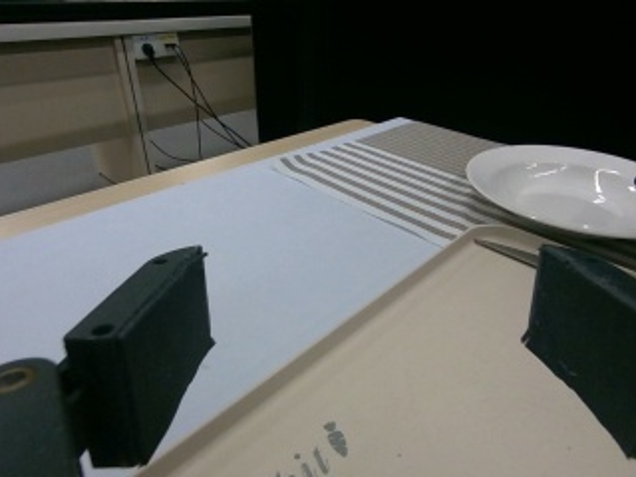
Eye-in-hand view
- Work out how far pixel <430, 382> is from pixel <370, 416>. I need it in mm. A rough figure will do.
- 43 mm
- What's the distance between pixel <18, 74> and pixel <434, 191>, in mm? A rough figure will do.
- 1129 mm
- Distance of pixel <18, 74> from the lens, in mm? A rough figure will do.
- 1092 mm
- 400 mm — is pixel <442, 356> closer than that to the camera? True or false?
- true
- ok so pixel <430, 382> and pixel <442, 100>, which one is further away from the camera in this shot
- pixel <442, 100>
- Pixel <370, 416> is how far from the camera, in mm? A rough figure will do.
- 223 mm
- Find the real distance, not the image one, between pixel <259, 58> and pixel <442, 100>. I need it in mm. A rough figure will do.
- 593 mm
